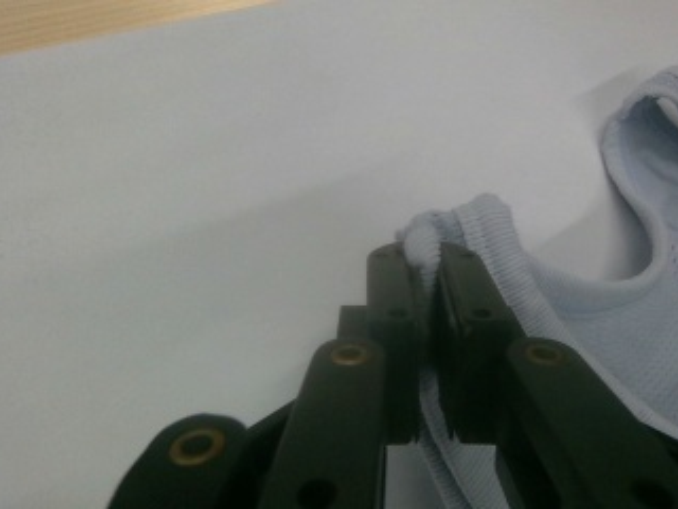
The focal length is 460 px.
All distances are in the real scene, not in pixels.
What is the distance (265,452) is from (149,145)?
0.429ft

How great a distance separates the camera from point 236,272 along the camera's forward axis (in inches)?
6.05

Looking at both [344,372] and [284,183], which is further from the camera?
[284,183]

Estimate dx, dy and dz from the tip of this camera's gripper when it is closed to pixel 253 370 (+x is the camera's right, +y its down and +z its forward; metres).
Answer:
(-0.045, 0.028, 0.032)

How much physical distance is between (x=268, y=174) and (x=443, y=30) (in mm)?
111

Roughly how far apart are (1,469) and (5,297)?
0.153ft

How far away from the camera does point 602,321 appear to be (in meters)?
0.164

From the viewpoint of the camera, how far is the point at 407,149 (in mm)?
181

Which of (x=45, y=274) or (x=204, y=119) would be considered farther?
(x=204, y=119)

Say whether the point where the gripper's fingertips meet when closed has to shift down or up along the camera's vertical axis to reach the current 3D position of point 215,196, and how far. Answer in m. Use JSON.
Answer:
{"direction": "up", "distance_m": 0.028}

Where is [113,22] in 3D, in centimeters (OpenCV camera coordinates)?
(-9.2, -9.5, 19.4)

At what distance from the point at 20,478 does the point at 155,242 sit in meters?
0.072

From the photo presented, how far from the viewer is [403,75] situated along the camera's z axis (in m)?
0.194

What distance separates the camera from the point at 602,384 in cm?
6.1

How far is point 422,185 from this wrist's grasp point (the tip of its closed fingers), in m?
0.074

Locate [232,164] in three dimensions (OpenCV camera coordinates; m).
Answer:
(-0.038, -0.032, 0.167)

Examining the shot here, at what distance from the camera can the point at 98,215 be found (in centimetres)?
15.3

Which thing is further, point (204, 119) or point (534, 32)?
point (534, 32)

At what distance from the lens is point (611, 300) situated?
0.539 feet

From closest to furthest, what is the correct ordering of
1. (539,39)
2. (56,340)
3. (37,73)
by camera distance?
(56,340) < (37,73) < (539,39)

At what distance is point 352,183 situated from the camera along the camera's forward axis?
0.564 ft

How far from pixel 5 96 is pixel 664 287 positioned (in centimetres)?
24.9

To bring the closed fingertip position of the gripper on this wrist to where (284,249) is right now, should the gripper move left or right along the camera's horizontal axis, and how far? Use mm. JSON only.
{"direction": "left", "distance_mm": 37}

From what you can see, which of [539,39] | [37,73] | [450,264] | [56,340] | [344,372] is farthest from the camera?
[539,39]

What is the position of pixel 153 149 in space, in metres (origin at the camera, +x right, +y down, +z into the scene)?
(-0.064, -0.036, 0.164)

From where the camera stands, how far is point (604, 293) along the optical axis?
16.3 cm

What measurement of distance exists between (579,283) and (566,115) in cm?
8.5
